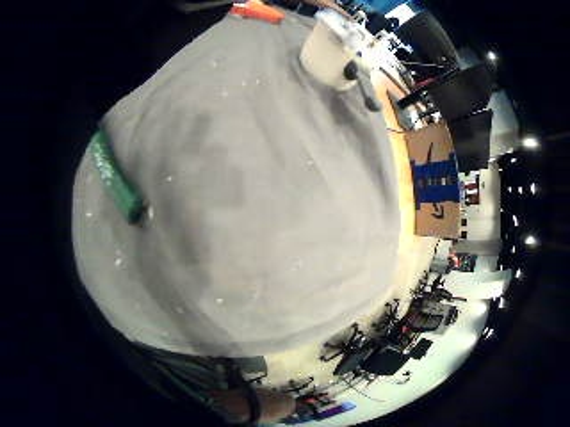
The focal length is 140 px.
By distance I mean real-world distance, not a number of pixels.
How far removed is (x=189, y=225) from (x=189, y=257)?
2.7 centimetres

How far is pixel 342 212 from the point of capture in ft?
0.565

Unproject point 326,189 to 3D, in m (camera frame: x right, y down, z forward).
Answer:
(0.047, -0.006, 0.162)

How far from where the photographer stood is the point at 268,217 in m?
0.124

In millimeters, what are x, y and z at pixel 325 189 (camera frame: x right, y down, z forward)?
(44, -6, 161)

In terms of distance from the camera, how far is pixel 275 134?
134 millimetres

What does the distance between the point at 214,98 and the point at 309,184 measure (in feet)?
0.435

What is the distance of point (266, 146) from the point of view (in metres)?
0.128

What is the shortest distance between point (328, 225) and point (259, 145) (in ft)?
0.388

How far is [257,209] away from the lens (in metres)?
0.120

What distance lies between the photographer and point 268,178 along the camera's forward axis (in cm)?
12.6

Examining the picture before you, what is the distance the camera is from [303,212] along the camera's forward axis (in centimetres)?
14.3

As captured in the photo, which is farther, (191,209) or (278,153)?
(278,153)

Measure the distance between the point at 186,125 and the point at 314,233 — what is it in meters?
0.166

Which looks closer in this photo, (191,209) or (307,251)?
(191,209)

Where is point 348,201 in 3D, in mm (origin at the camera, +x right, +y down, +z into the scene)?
(83, 10, 179)

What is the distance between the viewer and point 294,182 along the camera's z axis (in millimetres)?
142

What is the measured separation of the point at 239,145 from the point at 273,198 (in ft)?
0.190

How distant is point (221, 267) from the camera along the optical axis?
0.332ft

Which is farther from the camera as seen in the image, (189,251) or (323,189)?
(323,189)

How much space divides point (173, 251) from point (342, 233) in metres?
0.185
